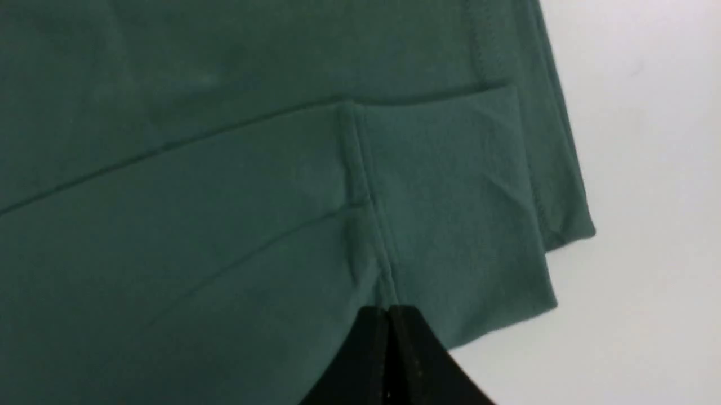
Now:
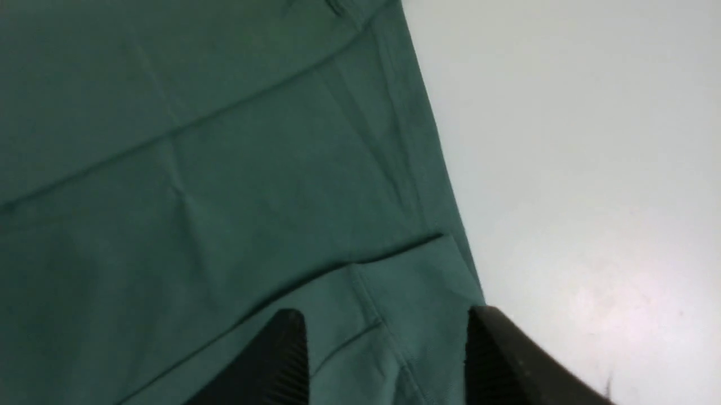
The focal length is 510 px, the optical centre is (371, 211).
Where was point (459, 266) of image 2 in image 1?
out of view
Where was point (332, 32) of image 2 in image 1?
out of view
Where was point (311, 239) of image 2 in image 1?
out of view
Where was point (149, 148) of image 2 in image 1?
out of view
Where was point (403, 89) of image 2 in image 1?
out of view
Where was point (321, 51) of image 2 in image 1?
out of view
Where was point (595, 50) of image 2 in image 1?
out of view
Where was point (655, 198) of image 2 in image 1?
out of view
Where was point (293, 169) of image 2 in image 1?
out of view
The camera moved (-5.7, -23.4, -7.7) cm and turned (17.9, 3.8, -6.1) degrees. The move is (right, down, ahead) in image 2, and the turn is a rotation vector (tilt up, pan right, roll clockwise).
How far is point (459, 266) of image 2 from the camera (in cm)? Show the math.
In image 1: out of view, so can't triangulate
Estimated depth ~ 28.9 cm
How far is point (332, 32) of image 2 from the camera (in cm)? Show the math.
In image 1: out of view, so can't triangulate
Estimated depth ~ 29.0 cm
